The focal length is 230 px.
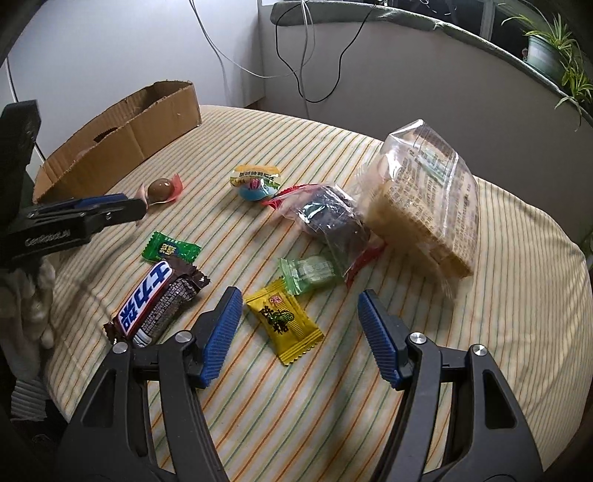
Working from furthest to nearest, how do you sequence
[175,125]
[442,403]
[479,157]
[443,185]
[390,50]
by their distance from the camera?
[479,157] > [390,50] > [175,125] > [443,185] > [442,403]

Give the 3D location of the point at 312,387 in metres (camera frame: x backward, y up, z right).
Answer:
(-0.103, -0.082, 0.008)

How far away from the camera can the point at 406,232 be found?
115 mm

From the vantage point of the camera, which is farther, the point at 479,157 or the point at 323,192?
the point at 479,157

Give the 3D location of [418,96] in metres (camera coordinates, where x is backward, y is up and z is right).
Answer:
(-0.405, 0.318, 0.279)

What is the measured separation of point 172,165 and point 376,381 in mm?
269

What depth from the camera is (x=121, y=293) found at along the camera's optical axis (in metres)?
0.130

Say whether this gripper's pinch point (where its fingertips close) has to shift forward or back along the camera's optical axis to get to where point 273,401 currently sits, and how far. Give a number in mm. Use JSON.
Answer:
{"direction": "back", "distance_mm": 31}

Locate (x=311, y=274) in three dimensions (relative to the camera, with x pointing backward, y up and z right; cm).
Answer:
(-13.8, -2.4, 0.8)

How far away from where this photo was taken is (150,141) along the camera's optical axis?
0.222m

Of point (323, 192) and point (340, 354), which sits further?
point (323, 192)

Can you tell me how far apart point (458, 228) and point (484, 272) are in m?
0.063

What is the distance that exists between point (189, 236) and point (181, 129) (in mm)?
180

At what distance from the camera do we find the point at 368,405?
94mm

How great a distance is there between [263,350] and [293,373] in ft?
0.070

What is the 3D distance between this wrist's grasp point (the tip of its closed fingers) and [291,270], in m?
0.019

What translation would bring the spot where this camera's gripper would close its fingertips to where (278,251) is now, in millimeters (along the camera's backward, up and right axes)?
(-26, 25, -14)

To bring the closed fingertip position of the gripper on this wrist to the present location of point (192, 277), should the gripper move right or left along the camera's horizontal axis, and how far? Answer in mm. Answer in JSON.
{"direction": "left", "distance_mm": 67}

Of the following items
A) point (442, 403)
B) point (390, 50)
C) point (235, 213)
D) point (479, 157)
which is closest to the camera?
point (442, 403)

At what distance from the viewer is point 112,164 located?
190 millimetres

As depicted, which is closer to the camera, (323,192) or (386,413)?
(386,413)

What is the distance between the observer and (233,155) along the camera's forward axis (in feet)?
0.726

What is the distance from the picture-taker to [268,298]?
5.06 inches

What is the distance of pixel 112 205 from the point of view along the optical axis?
13.2cm

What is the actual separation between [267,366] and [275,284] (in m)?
0.050

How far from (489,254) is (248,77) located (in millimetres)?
684

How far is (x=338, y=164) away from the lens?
0.208m
